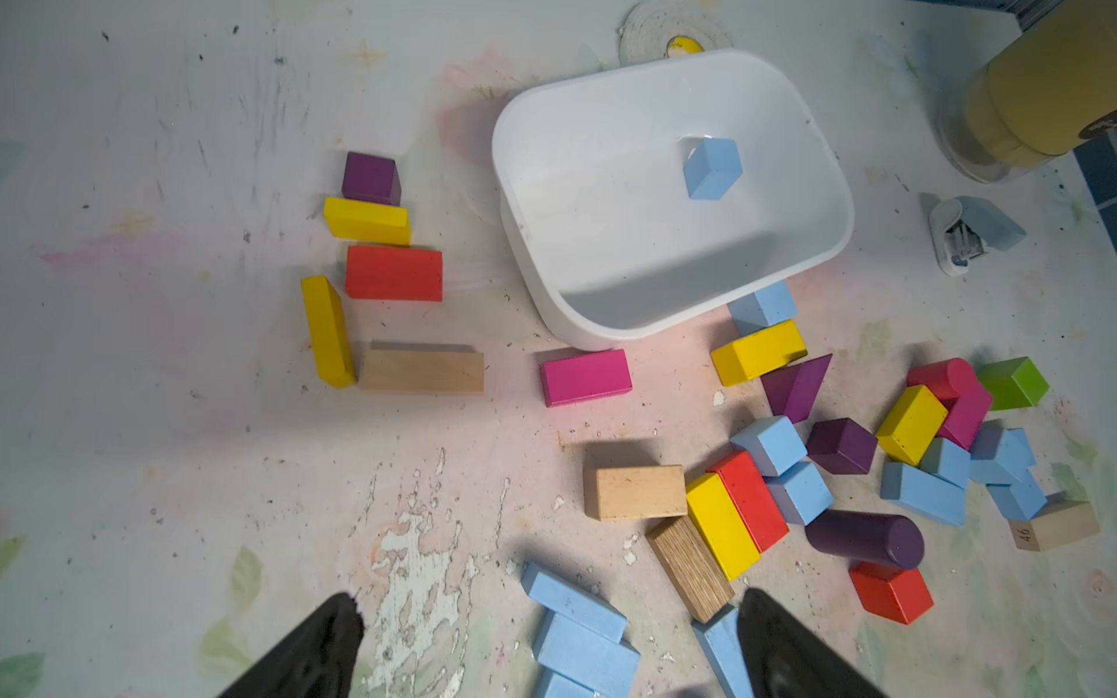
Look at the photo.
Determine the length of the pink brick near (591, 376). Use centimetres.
6.2
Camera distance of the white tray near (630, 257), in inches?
12.0
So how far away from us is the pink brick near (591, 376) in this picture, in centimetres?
26.7
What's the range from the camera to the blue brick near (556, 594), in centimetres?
23.2
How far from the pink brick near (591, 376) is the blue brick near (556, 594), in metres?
0.128
